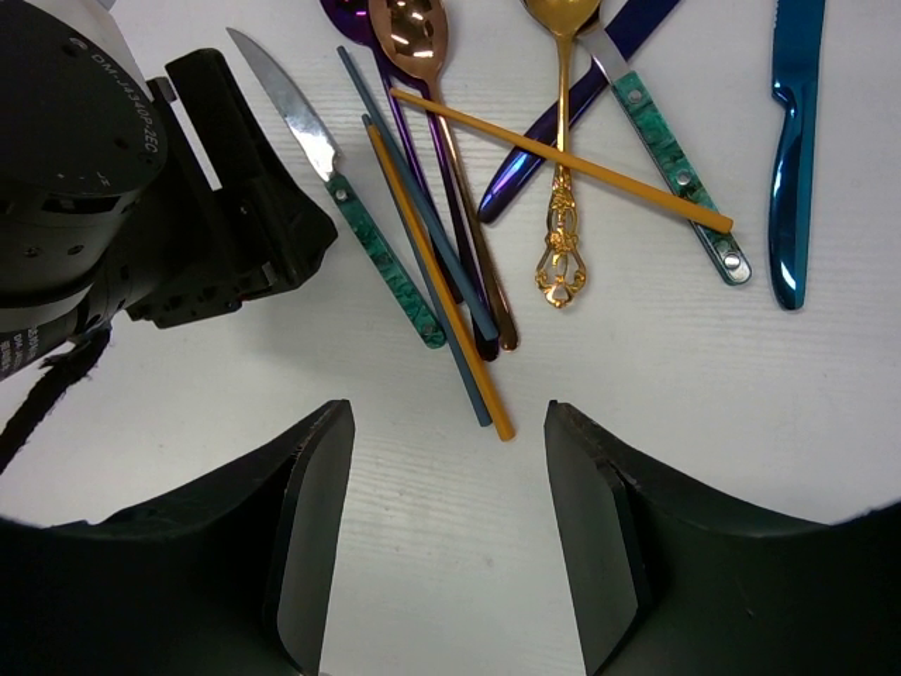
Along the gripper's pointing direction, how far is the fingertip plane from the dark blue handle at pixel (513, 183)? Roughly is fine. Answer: 6 inches
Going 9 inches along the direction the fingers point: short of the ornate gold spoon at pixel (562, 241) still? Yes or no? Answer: no
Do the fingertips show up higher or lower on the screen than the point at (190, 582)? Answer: higher
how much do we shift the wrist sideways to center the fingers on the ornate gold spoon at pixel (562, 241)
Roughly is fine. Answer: 2 inches right
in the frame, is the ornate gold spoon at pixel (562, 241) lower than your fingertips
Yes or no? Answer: no
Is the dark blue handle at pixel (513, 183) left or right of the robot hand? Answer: right
